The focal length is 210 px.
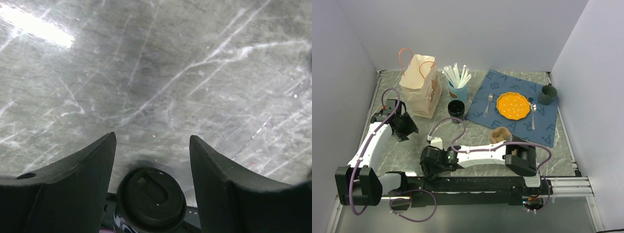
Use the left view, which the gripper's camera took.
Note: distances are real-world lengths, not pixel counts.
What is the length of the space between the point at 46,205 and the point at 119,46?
170 mm

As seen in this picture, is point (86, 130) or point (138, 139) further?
point (138, 139)

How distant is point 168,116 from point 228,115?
8.5 cm

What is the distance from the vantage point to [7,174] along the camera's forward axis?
25.6 cm

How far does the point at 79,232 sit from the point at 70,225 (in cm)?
1.2

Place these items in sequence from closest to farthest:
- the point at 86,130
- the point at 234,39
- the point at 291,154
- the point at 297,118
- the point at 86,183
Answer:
the point at 86,183, the point at 234,39, the point at 86,130, the point at 297,118, the point at 291,154

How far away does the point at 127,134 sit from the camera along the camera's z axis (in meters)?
0.263

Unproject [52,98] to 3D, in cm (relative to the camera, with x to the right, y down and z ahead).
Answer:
(-10.7, -1.8, 21.7)

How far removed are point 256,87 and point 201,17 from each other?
123 mm

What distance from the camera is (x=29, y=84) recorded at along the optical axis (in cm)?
20.4

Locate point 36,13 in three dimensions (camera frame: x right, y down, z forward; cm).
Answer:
(-9.9, -8.6, 17.4)

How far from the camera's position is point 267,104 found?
0.954 ft

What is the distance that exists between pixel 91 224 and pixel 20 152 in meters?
0.189

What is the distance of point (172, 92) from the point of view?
0.245 metres

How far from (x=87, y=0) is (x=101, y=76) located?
0.069m

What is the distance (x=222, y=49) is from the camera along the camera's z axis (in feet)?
0.751

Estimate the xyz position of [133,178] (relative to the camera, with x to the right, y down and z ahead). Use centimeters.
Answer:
(-2.9, 7.7, 26.4)

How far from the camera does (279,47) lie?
0.244 meters

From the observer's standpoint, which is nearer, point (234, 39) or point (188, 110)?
point (234, 39)

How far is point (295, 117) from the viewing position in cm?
31.9

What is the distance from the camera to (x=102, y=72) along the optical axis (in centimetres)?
21.3

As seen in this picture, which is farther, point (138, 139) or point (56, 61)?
point (138, 139)

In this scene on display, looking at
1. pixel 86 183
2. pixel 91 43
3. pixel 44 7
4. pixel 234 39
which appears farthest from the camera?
pixel 234 39
